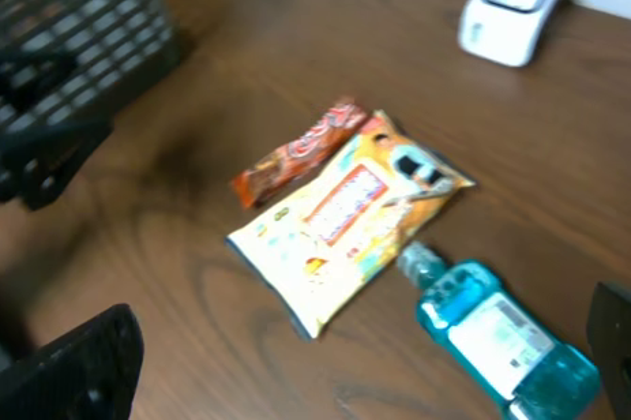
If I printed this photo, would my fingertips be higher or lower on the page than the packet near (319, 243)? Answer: lower
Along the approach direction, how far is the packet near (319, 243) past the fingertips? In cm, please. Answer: 28
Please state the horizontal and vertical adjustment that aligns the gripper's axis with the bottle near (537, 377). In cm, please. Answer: right: 14, down: 20
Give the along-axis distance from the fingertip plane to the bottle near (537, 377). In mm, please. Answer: 160
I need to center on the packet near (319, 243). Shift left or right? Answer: left
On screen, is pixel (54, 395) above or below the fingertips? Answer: below
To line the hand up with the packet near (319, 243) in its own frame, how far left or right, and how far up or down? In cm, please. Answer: left: 3, down: 16
